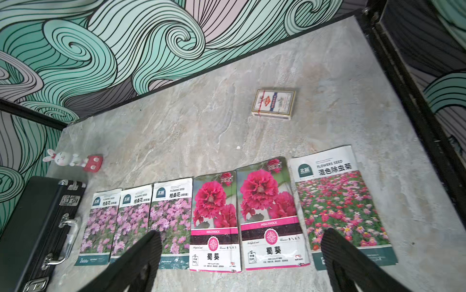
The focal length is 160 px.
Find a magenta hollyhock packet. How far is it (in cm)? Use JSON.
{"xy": [274, 239], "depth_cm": 29.2}
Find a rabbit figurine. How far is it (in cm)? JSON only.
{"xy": [63, 158], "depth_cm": 48.2}
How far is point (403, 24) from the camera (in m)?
0.325
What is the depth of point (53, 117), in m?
0.677
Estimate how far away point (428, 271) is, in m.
0.219
